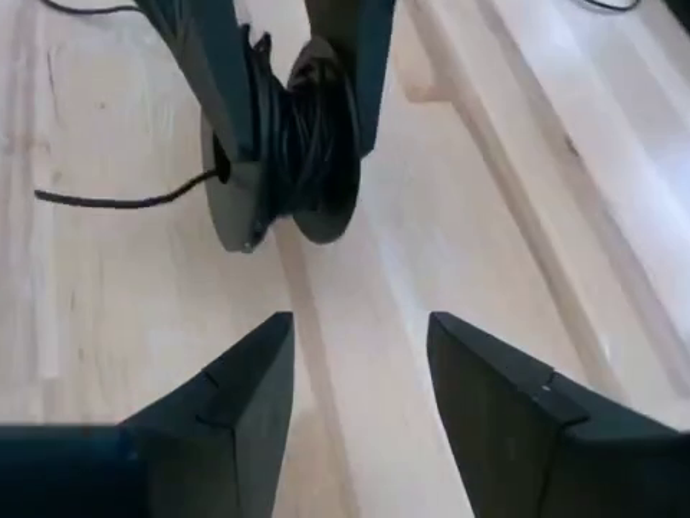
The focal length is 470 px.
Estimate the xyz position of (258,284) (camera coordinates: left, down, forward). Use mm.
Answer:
(36, 10, 191)

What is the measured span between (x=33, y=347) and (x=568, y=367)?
21.5cm

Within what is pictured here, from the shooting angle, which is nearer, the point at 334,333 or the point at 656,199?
the point at 334,333

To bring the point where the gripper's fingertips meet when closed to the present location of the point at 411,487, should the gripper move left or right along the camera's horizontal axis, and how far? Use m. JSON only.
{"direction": "right", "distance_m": 0.020}

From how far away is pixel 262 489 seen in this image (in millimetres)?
78

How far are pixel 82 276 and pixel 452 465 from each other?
6.31 inches

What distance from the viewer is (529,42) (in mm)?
294

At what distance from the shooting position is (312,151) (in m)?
0.122

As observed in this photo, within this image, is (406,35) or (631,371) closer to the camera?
(631,371)

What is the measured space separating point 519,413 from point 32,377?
0.164 m

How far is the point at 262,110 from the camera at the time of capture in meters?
0.114

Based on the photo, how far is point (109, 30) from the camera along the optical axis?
0.229m

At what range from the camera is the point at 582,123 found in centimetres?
27.4

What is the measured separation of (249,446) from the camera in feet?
0.221

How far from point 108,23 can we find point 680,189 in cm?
32.2

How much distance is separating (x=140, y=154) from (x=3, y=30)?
99 mm

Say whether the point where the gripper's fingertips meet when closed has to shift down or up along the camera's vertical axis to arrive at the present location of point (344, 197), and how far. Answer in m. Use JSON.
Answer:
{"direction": "up", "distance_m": 0.035}

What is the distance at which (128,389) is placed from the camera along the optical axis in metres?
0.164

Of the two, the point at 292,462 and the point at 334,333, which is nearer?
the point at 292,462

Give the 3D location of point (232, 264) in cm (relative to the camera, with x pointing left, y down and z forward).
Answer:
(4.7, 0.2, 19.2)

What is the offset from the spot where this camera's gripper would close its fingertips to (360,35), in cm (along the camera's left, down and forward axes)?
(0.1, -7.8, 1.4)

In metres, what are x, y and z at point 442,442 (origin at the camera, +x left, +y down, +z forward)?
(-0.037, 0.071, 0.181)

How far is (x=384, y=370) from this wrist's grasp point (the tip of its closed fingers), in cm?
8.3

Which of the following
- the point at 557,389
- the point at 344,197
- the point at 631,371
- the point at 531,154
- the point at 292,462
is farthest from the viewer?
the point at 531,154

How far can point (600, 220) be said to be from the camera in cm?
24.6

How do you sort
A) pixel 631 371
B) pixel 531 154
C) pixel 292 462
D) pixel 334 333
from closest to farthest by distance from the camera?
1. pixel 292 462
2. pixel 334 333
3. pixel 631 371
4. pixel 531 154

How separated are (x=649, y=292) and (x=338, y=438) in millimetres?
170
